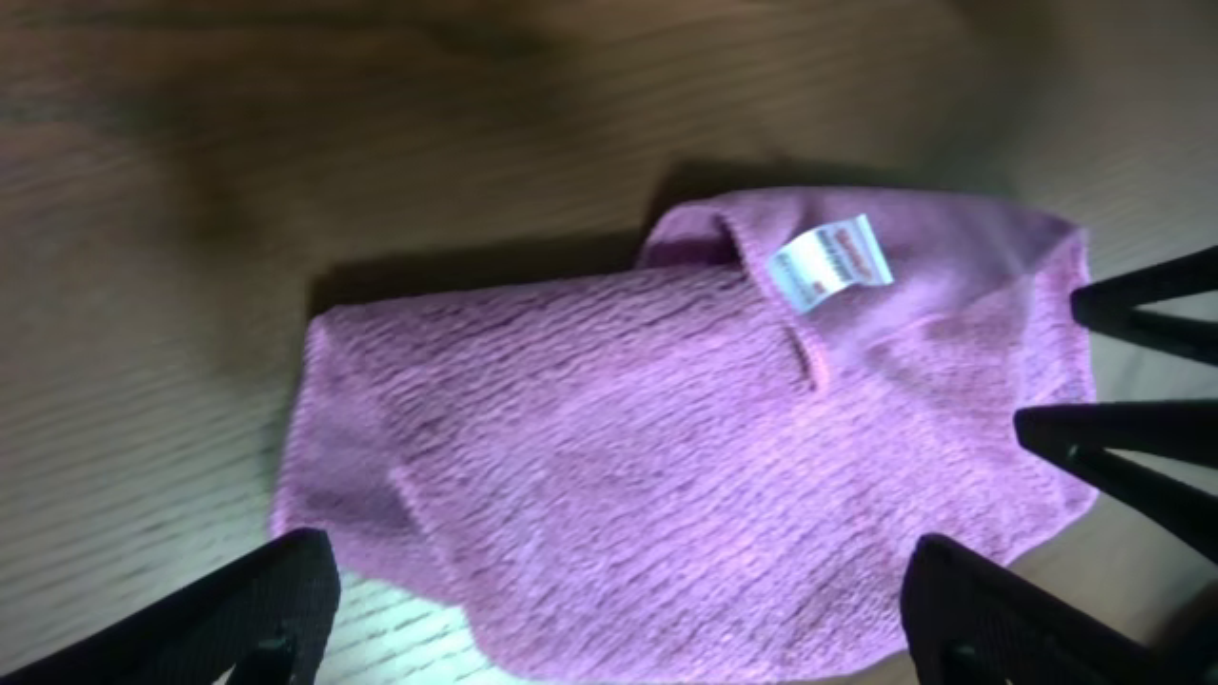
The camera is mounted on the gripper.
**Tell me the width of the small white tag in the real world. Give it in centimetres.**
approx. 1.9 cm

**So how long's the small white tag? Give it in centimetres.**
approx. 2.9 cm

